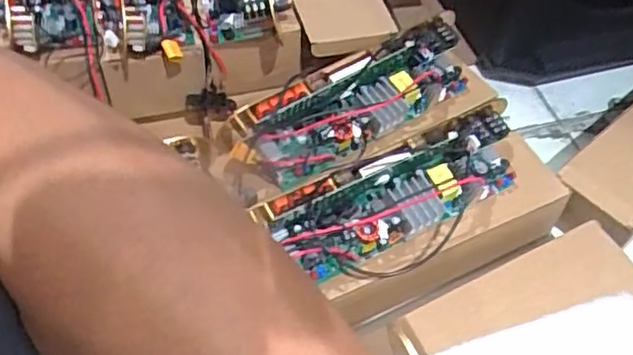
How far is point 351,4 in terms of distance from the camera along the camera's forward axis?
0.644 metres

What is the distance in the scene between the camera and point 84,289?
13.5 cm

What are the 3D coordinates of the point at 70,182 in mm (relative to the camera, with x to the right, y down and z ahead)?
(-54, 1, 141)

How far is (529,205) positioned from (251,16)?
310 millimetres

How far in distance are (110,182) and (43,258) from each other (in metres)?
0.021

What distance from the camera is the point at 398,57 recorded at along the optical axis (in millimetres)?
639

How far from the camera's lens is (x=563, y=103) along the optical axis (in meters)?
0.780

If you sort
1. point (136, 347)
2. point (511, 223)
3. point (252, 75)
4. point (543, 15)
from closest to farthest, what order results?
point (136, 347)
point (511, 223)
point (252, 75)
point (543, 15)

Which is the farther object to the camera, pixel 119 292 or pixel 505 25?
pixel 505 25

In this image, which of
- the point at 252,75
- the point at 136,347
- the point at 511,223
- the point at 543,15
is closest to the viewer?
the point at 136,347

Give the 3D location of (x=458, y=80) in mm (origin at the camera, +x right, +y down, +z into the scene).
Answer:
(151, -103, 667)

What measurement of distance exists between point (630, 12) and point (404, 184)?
0.430 metres

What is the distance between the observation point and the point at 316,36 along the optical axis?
0.608 meters

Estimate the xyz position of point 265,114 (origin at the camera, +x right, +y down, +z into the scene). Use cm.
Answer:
(-4.6, -5.7, 57.9)

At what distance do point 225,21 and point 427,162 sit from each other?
225 millimetres

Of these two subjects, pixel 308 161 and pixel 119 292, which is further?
pixel 308 161

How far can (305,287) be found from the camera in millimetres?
145

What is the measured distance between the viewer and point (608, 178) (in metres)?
0.602

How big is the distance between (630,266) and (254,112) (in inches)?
14.36

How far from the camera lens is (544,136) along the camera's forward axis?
73.3 cm

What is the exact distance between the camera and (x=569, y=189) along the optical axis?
598mm

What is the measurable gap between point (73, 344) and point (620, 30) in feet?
2.637
